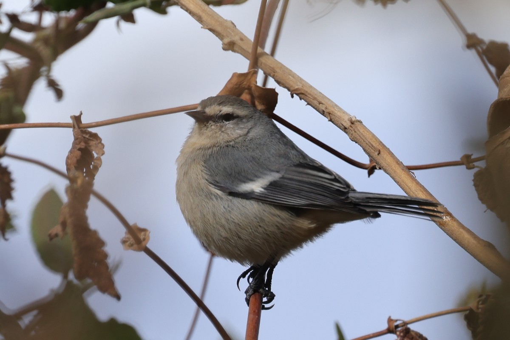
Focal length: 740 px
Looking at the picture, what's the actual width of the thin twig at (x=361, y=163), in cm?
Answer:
0.3
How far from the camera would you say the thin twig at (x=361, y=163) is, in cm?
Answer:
32.5
